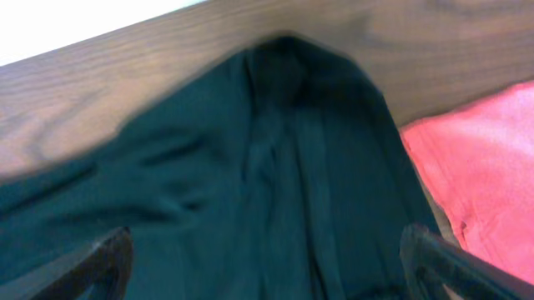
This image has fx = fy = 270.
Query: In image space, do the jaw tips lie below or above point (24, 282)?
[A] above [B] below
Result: A
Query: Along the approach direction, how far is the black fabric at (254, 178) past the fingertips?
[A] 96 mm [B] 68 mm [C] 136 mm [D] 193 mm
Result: C
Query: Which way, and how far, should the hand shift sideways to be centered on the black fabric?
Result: Left by 9 mm.
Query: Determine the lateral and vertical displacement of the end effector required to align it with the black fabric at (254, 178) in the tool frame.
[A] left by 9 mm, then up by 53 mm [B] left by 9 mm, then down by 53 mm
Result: B
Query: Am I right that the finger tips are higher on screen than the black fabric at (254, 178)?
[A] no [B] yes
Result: A
